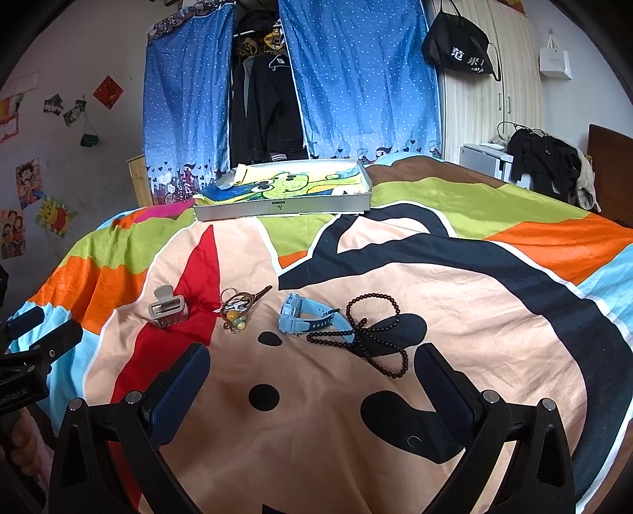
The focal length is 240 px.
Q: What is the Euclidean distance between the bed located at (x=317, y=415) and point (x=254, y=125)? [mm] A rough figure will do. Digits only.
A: 1219
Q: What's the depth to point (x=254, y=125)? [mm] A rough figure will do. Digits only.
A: 1004
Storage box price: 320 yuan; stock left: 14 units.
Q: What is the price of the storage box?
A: The storage box costs 320 yuan.
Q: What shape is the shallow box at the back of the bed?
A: Rectangular
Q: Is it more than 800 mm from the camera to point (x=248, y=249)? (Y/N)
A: N
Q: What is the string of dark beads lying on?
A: The colorful bedspread
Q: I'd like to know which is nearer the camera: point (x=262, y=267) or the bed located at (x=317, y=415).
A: bed located at (x=317, y=415)
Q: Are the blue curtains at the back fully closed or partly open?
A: The blue curtains are partly open, with a gap showing dark clothes behind them.
